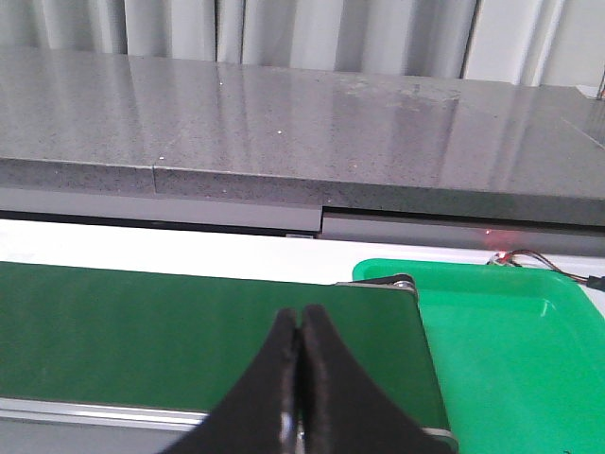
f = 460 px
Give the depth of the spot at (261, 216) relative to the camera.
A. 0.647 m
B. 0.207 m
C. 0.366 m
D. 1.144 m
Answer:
A.
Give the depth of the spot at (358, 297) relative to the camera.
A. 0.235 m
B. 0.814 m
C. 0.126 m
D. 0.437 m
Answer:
D.
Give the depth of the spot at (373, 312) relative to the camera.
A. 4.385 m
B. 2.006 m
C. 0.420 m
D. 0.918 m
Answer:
C.
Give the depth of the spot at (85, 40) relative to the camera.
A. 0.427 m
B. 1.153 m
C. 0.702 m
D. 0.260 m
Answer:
B.
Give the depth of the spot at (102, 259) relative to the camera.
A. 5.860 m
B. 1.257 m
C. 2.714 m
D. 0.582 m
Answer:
D.
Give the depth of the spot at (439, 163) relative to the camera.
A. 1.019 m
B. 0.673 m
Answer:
B.
